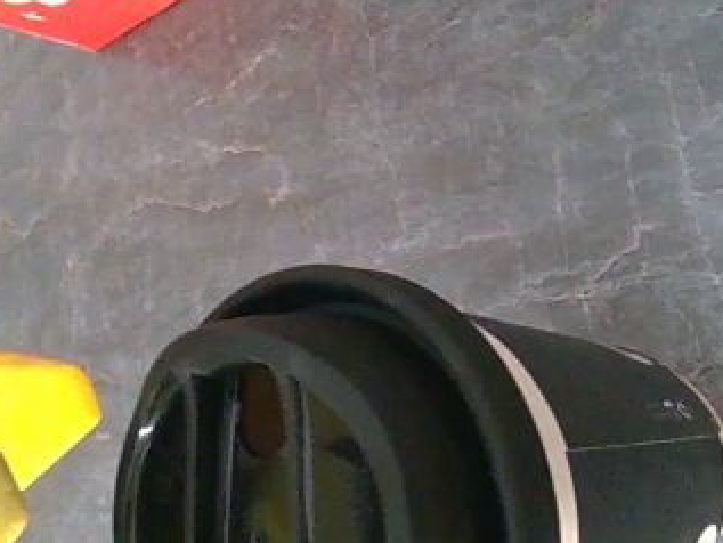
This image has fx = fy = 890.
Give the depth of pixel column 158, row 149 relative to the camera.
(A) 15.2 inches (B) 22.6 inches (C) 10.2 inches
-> (A) 15.2 inches
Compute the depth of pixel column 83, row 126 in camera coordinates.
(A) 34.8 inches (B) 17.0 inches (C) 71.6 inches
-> (B) 17.0 inches
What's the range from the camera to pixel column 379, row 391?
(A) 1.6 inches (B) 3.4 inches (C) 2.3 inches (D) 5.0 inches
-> (D) 5.0 inches
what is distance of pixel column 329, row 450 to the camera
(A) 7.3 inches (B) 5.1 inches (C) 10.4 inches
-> (B) 5.1 inches
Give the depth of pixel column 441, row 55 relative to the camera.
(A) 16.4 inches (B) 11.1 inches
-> (B) 11.1 inches
